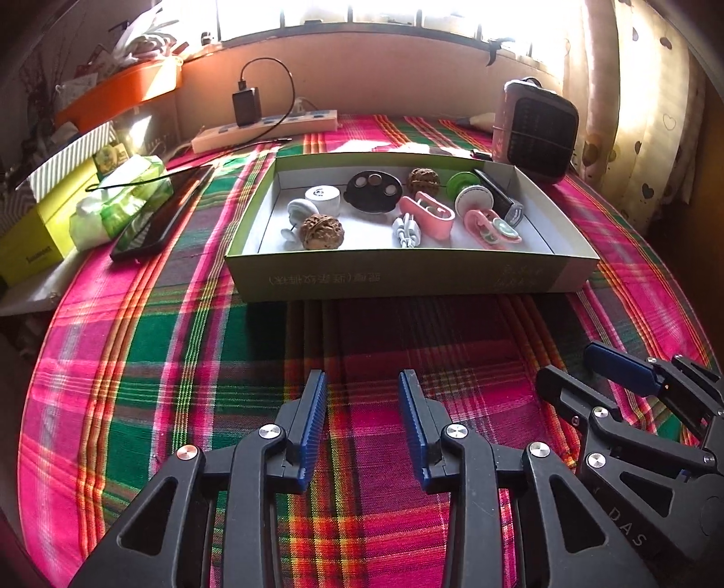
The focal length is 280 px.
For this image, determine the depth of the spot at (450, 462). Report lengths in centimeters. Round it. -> It's roughly 7 cm from the lens.
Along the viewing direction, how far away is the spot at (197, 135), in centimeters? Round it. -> Somewhere near 36 cm.
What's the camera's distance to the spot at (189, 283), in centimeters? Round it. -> The camera is 17 cm from the spot at (189, 283).
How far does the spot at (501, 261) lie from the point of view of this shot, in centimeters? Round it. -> That's 14 cm.
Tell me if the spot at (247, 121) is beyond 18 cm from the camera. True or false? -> true
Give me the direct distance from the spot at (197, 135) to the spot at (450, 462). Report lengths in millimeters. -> About 556 mm.
